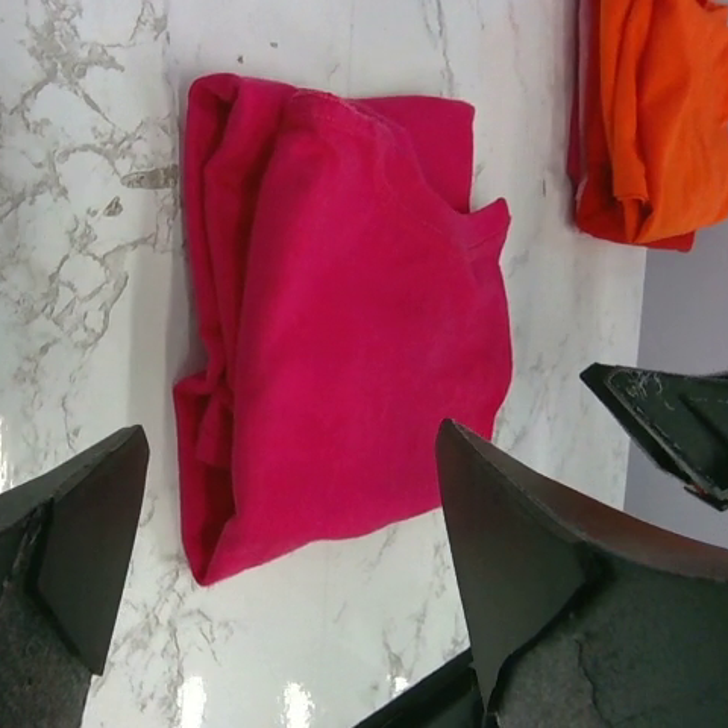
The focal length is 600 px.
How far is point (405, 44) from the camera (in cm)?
33.4
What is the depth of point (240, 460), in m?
0.23
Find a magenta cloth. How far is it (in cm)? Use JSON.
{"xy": [349, 279], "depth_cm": 26.2}
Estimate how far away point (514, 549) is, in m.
0.10
